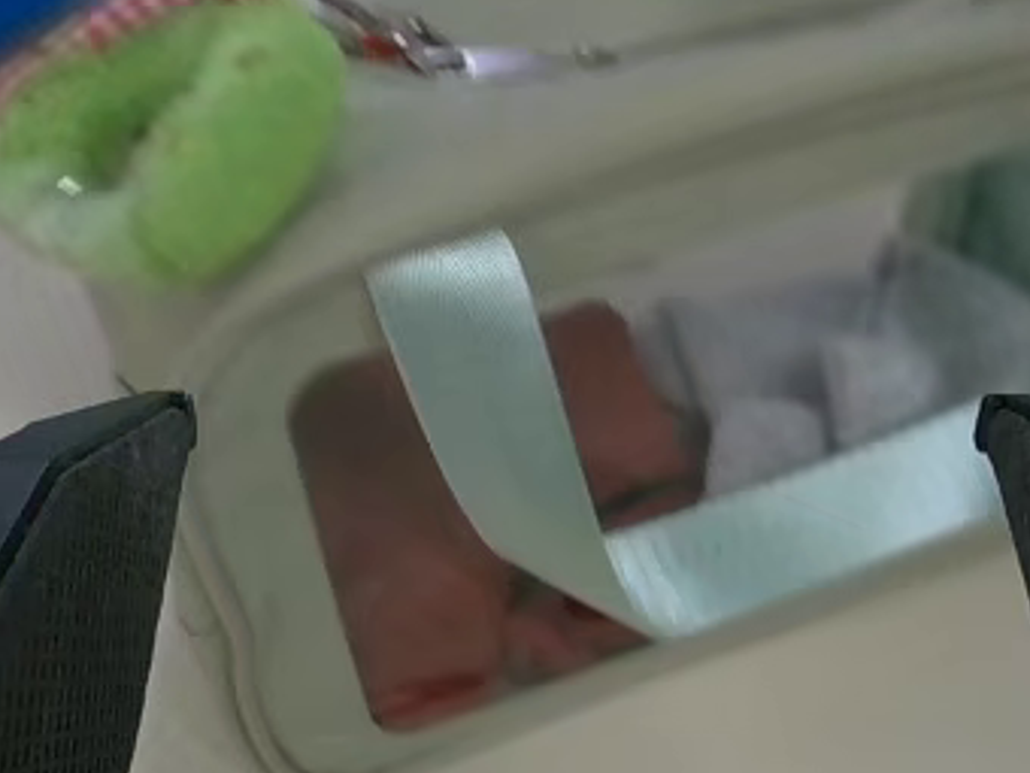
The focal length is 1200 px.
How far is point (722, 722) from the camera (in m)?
0.276
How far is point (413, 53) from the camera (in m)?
0.215
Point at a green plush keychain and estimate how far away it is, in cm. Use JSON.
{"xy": [159, 156], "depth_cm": 17.3}
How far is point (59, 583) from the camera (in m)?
0.074
